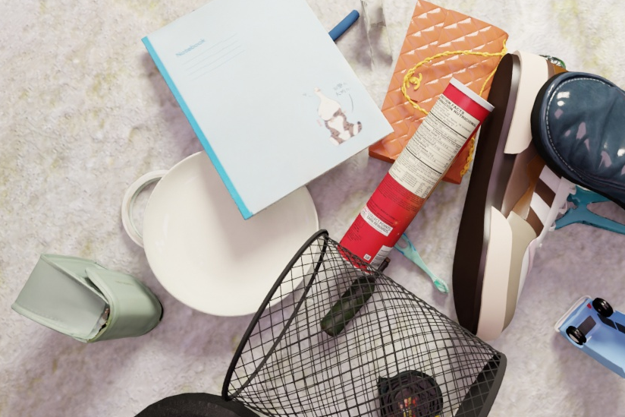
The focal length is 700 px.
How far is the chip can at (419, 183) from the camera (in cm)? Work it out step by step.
Edge pixels: (473, 92), (351, 263)
Actual span across the line of sight ≈ 21.6 cm
Apparent span = √((473 − 351)² + (263 − 92)²) = 210 px
Distance = focal length × actual span / apparent span = 700 × 21.6 / 210 = 72.0 cm
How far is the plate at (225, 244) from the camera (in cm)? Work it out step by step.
Edge pixels: (124, 229), (318, 229)
Actual span across the line of sight ≈ 21.1 cm
Apparent span = 318 − 124 = 194 px
Distance = focal length × actual span / apparent span = 700 × 21.1 / 194 = 76.1 cm
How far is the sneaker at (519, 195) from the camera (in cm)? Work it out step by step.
Edge pixels: (546, 58), (484, 340)
Actual span across the line of sight ≈ 29.7 cm
Apparent span = √((546 − 484)² + (340 − 58)²) = 289 px
Distance = focal length × actual span / apparent span = 700 × 29.7 / 289 = 71.9 cm
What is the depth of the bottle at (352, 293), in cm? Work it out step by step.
Edge pixels: (388, 258), (325, 332)
Actual span across the line of sight ≈ 10.7 cm
Apparent span = √((388 − 325)² + (332 − 258)²) = 97 px
Distance = focal length × actual span / apparent span = 700 × 10.7 / 97 = 77.2 cm
